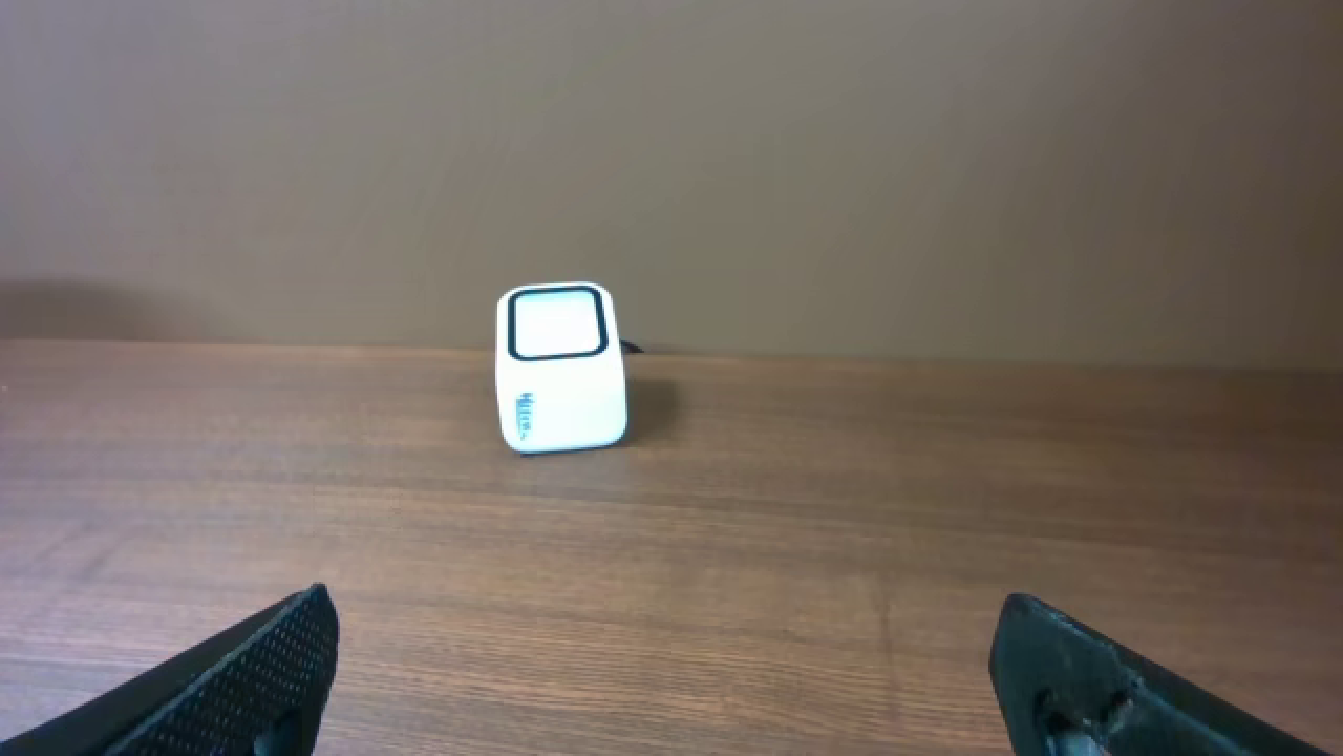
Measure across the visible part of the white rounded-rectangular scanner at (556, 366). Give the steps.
Real size: about 8.8 cm
Edges: (497, 372), (622, 361)
Apparent size = sqrt((622 - 497)^2 + (372 - 361)^2) = 125 px
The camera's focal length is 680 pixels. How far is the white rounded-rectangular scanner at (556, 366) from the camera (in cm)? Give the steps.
Depth = focal length * real size / apparent size = 680 * 8.8 / 125 = 47.9 cm
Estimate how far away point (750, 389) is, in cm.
57.5
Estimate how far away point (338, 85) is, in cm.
57.2
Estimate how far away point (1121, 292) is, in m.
0.57
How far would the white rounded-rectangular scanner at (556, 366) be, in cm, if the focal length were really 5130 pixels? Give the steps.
Depth = focal length * real size / apparent size = 5130 * 8.8 / 125 = 361.2 cm
